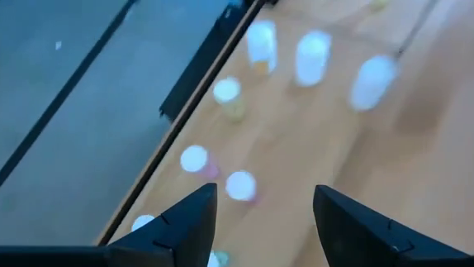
Which vertical adjustment, up or down in the camera picture, aims the jaws straight at the white-capped bottle at (378, 70)? Tell me briefly.

It's up.

Robot self-check: advance 8 cm in gripper direction; still short of the white cap at (241, 183)?

yep

What translation, sideways and vertical only, points the jaws at the white bottle at (312, 54)? I need it in cm. Tell me briefly.

Adjust 6 cm to the right and 6 cm up.

